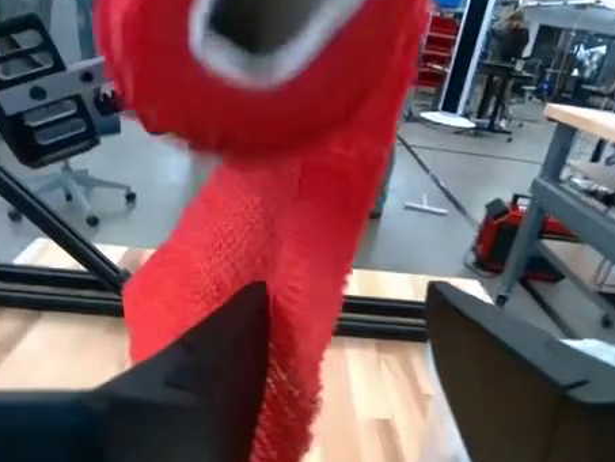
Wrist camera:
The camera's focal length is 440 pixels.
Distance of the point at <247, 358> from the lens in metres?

The camera is 0.08 m from the point at <247, 358>.

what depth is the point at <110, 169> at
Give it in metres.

Maybe 3.28 m.

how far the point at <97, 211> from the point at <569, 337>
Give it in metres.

Approximately 2.67 m.

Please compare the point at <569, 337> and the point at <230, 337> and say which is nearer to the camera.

The point at <230, 337> is the nearer one.

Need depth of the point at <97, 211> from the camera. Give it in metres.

It's about 2.64 m away.

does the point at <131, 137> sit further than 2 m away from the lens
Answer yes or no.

Yes

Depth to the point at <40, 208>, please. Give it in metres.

0.52 m.

